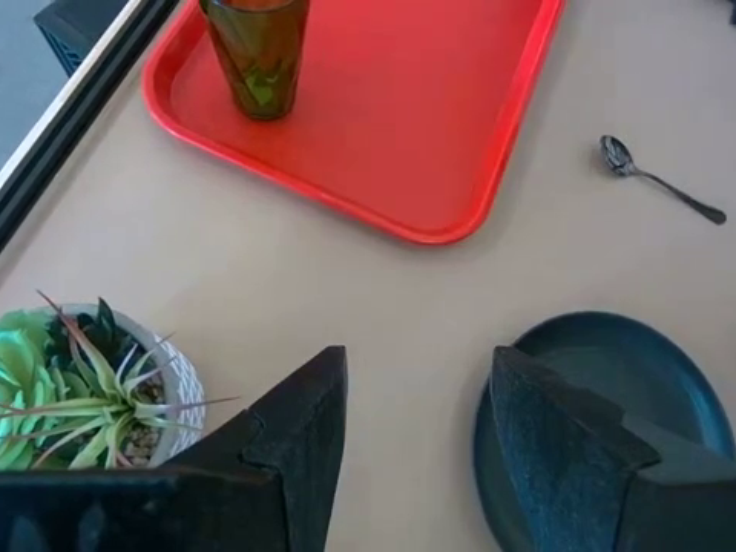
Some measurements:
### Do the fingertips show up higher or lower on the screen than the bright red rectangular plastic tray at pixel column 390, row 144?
Lower

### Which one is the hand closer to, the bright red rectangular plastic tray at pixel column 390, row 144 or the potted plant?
The potted plant

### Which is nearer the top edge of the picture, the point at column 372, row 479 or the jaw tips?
The jaw tips

